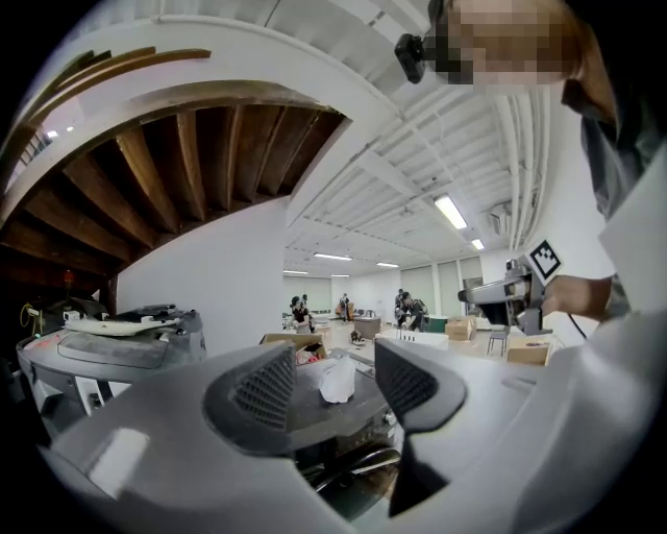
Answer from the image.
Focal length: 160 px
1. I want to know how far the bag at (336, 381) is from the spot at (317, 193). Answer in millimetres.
approximately 1695 mm
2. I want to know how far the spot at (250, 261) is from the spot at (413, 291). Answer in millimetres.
approximately 5736 mm
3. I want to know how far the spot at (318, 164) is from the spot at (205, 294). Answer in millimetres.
approximately 1560 mm
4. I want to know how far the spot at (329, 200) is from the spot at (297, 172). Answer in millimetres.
approximately 724 mm
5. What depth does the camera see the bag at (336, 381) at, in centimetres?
approximately 50.1 cm
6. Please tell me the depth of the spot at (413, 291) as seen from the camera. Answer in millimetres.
approximately 5628 mm
